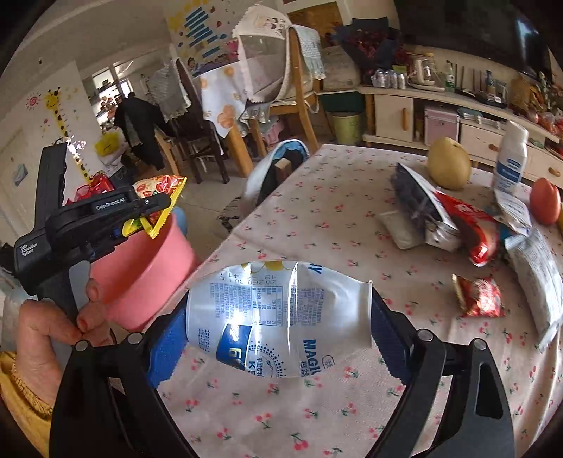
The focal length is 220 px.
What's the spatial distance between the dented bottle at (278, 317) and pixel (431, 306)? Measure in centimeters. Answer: I'd say 16.4 cm.
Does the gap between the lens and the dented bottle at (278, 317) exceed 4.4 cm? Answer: Yes
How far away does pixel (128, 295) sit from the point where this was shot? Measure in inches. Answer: That's 7.8 in.
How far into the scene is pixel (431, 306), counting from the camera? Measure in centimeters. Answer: I'd say 16.4 cm.
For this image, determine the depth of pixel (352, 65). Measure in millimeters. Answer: 1036 mm.
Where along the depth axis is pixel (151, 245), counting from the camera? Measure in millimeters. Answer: Close to 359 mm.
